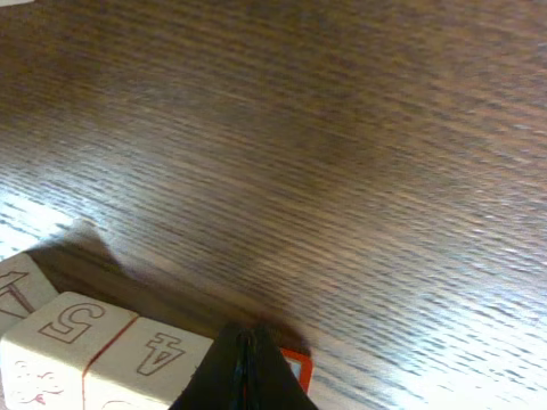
From where the camera is, is pixel (5, 249) the more distant one compared to pixel (318, 83)? Reply YES or NO.
YES
How far does pixel (465, 383) lie from the point of view of this shot?
Its depth is about 11 cm.
Find the distance between pixel (506, 312) and the camera.
Pixel (506, 312) sits about 10 cm away.
I'm wondering how far pixel (318, 83) is from pixel (506, 312).
About 8 cm.
Does pixel (359, 213) lie beyond 6 cm of the camera? Reply YES or NO.
YES
